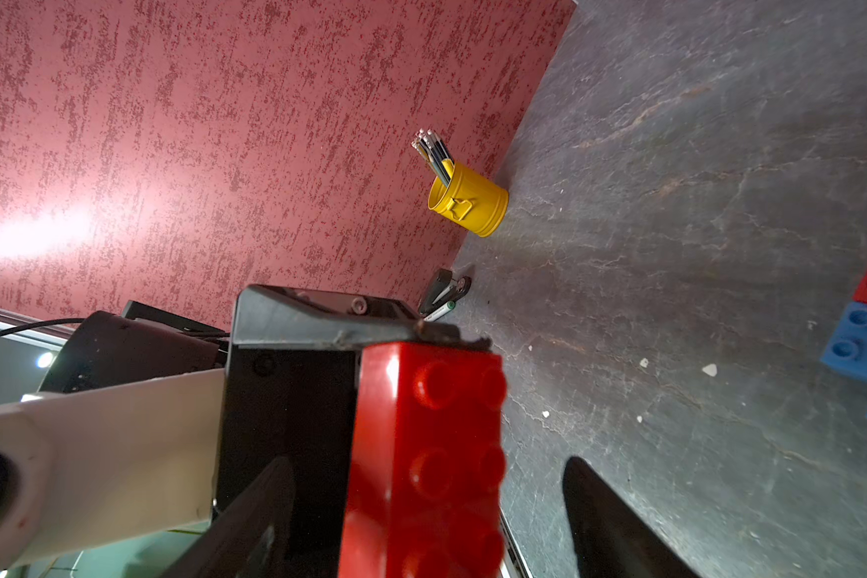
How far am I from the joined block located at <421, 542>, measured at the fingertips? 3 centimetres.
